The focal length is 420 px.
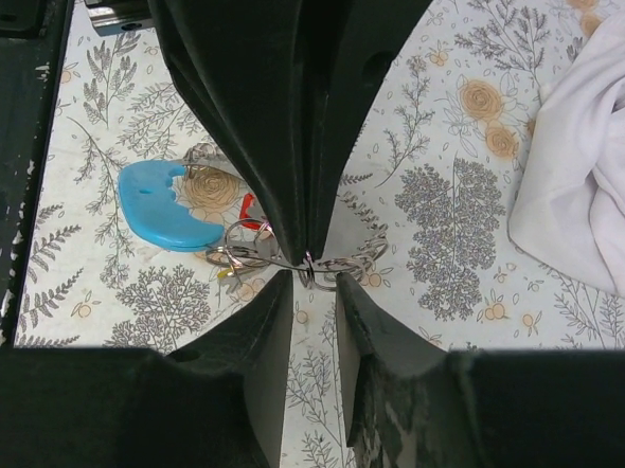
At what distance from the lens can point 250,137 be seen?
9.4cm

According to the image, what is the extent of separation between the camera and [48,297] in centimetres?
26.1

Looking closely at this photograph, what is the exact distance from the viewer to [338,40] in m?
0.080

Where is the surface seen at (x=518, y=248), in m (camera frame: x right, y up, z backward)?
(0.159, -0.011, -0.318)

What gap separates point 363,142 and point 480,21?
17.5cm

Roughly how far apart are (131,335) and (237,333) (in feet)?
0.666

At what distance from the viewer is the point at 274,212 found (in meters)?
0.124

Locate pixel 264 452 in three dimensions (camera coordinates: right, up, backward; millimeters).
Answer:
(-8, -36, -68)

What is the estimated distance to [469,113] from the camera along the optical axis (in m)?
0.345

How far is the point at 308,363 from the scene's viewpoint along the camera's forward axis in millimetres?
273

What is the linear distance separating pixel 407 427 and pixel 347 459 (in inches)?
1.41

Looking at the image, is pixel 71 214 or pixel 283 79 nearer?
pixel 283 79

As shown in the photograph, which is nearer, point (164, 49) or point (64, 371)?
point (64, 371)

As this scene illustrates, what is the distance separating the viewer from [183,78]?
0.424 ft

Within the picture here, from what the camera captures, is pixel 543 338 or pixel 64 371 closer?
pixel 64 371

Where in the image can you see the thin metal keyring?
(309, 272)

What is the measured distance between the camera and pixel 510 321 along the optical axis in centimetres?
30.1

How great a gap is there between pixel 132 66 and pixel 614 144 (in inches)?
14.63
